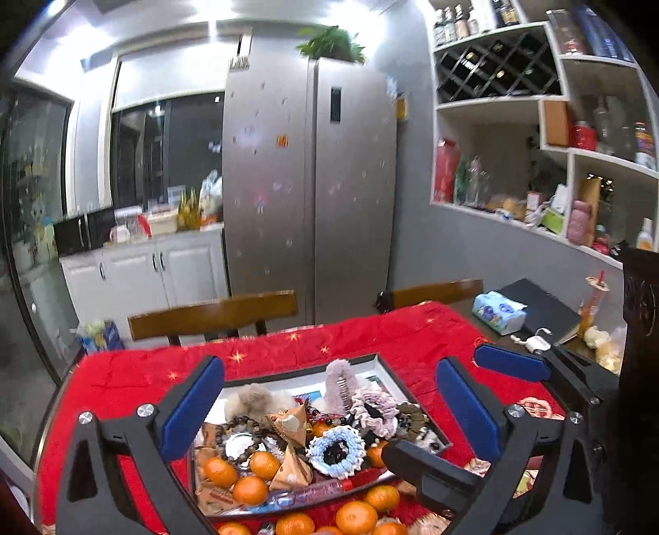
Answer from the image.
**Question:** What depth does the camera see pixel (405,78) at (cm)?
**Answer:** 105.0 centimeters

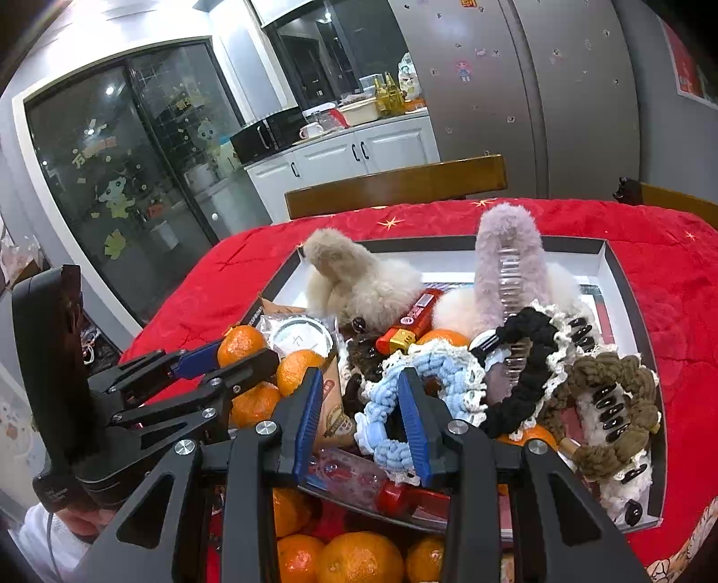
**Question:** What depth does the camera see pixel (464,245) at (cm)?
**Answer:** 22.2 centimeters

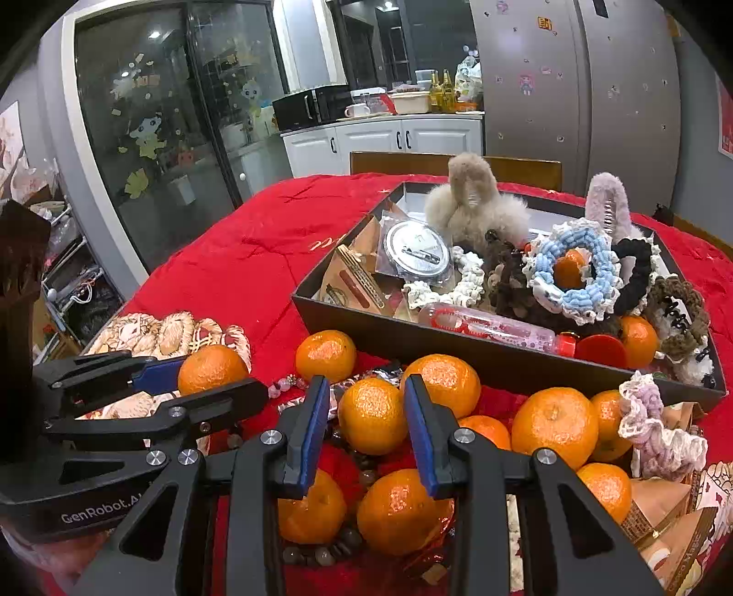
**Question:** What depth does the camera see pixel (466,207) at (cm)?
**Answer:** 21.5 centimeters

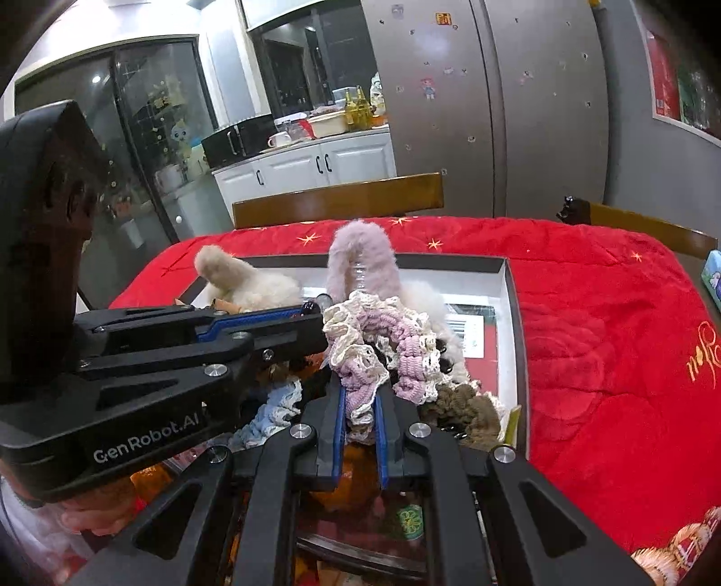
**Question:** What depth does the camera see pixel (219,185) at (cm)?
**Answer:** 169.6 centimeters

